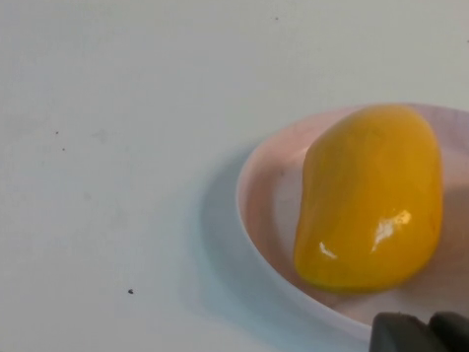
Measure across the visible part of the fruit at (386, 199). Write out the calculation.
Real size ≈ 6.1 cm
Endpoints: (302, 190), (441, 206)
Apparent size = √((441 − 302)² + (206 − 190)²) = 140 px
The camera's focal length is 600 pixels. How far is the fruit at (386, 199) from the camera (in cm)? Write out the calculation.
Depth = focal length × real size ÷ apparent size = 600 × 6.1 ÷ 140 = 26.1 cm
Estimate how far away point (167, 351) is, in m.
0.259
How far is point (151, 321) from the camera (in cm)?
27.1
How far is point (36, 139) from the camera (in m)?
0.380
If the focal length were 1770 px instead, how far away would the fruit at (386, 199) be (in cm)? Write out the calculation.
Depth = focal length × real size ÷ apparent size = 1770 × 6.1 ÷ 140 = 77.1 cm
